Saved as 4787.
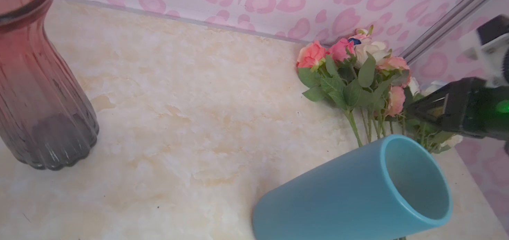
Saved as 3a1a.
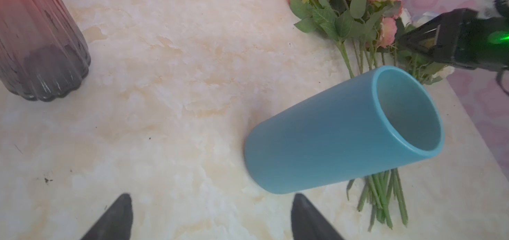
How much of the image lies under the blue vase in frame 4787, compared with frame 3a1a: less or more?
less
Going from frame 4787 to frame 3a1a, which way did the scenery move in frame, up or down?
up
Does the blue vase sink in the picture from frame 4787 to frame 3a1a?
no
